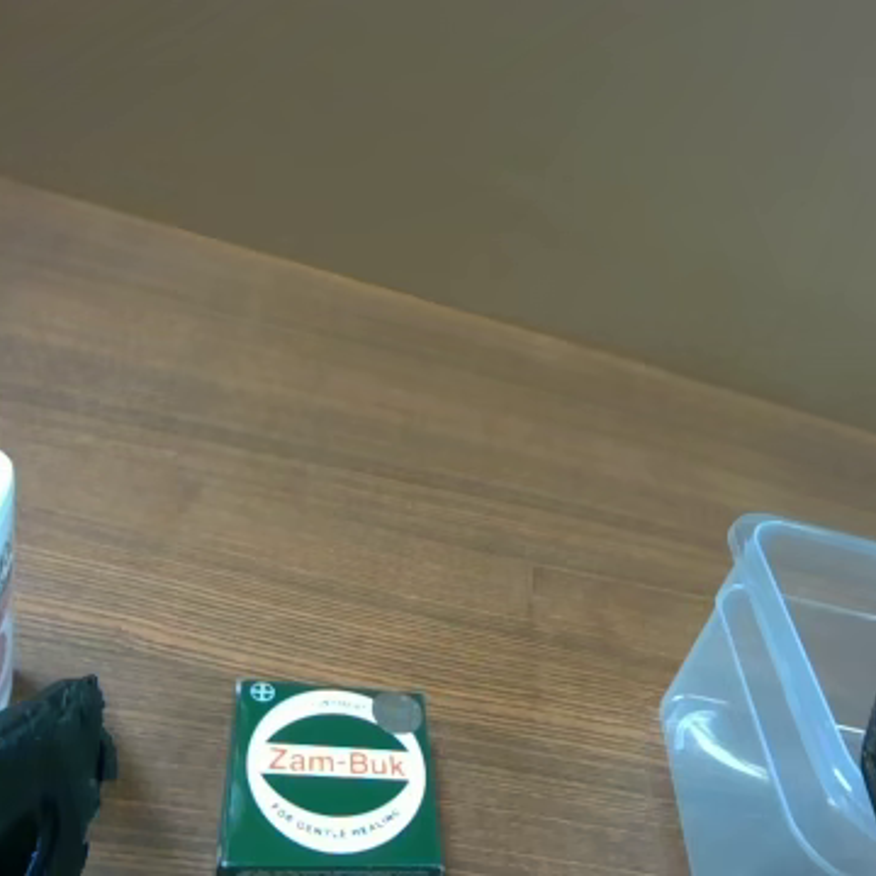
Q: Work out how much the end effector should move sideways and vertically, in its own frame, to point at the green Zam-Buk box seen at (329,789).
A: 1.9 in to the left, 4.9 in down.
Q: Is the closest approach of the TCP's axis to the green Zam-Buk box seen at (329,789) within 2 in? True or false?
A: False.
